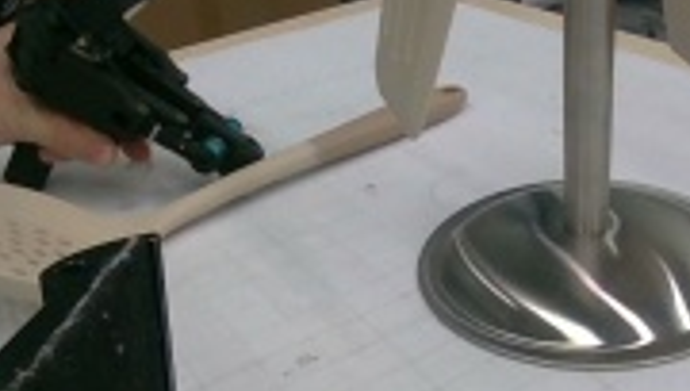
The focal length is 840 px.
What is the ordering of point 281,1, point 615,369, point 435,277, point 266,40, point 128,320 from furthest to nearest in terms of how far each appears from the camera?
point 281,1 → point 266,40 → point 435,277 → point 615,369 → point 128,320

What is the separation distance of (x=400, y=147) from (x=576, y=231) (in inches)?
6.21

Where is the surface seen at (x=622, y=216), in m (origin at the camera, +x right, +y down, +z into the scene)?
(0.129, 0.010, 0.377)

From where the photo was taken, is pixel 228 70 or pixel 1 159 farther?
pixel 228 70

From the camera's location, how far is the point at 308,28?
2.413 feet

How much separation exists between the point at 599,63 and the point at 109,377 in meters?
0.270

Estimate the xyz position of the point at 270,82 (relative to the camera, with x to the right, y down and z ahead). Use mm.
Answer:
(-54, -83, 628)

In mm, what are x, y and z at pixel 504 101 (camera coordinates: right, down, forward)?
(104, -60, 539)

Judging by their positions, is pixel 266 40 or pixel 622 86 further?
pixel 266 40

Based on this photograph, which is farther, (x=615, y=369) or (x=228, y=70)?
(x=228, y=70)

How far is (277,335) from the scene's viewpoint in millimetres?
348

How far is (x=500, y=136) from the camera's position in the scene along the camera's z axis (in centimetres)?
49.2

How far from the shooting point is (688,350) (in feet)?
0.980

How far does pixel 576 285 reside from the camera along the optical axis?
33.7 centimetres

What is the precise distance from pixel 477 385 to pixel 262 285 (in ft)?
0.398

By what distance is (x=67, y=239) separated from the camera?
1.389 feet

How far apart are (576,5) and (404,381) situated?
15.4cm

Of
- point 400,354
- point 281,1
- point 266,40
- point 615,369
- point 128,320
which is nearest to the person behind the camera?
point 128,320

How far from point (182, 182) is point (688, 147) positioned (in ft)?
0.944

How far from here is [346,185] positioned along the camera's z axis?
0.461 m

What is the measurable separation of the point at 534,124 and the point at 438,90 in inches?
2.68

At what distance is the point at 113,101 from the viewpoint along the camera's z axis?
438 millimetres

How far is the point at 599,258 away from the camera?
0.349 m
